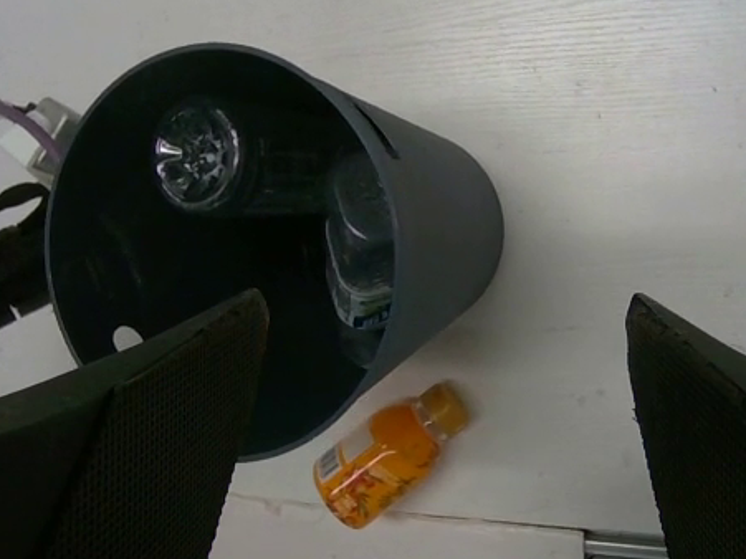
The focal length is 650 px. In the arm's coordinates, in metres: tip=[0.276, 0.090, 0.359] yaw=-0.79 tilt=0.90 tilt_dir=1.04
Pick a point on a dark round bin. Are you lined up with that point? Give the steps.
Dark round bin: at (131, 262)
Spot straight below the gripper: (608, 246)
Error right in the picture ~ -0.257 m
Error up in the picture ~ -0.008 m
Picture right, in the arm's axes = (cos(yaw), sin(yaw)) = (cos(-0.79), sin(-0.79)) = (0.704, -0.710)
Picture up, in the arm's axes = (-sin(yaw), cos(yaw)) = (0.710, 0.704)
Move = error right * picture right + error up * picture up = -0.257 * (0.704, -0.710) + (-0.008) * (0.710, 0.704) = (-0.187, 0.177) m
Target = tip + move = (0.276, 0.090) + (-0.187, 0.177) = (0.089, 0.267) m
Length of the move = sqrt((-0.187)**2 + 0.177**2) = 0.257 m
Lined up (within 0.02 m)? 0.257 >= 0.02, so no
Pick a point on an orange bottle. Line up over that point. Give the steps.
Orange bottle: at (366, 472)
Spot straight below the gripper: (608, 246)
Error right in the picture ~ -0.165 m
Error up in the picture ~ -0.168 m
Picture right, in the arm's axes = (cos(yaw), sin(yaw)) = (cos(-0.79), sin(-0.79)) = (0.704, -0.710)
Picture up, in the arm's axes = (-sin(yaw), cos(yaw)) = (0.710, 0.704)
Move = error right * picture right + error up * picture up = -0.165 * (0.704, -0.710) + (-0.168) * (0.710, 0.704) = (-0.235, -0.001) m
Target = tip + move = (0.276, 0.090) + (-0.235, -0.001) = (0.041, 0.089) m
Length of the move = sqrt((-0.235)**2 + (-0.001)**2) = 0.235 m
Already lined up (within 0.02 m)? 0.235 >= 0.02, so no
